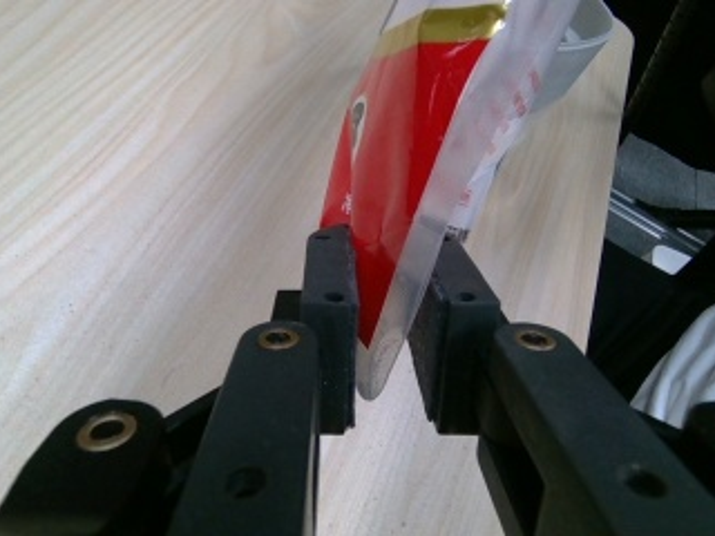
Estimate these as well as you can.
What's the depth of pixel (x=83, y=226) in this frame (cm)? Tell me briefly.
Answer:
About 21.6cm from the camera.
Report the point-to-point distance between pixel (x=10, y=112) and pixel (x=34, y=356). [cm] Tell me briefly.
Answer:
About 12.8cm, straight-line.
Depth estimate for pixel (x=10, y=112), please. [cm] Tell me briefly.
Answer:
Maybe 23.3cm.
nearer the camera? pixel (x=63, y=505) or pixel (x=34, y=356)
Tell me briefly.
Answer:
The nearer one is pixel (x=63, y=505).
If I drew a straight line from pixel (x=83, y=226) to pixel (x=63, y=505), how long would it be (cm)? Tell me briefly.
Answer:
19.8cm
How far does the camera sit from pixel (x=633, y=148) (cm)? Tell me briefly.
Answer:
Roughly 147.9cm.
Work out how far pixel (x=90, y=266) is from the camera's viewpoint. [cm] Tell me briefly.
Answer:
Depth: 20.9cm.
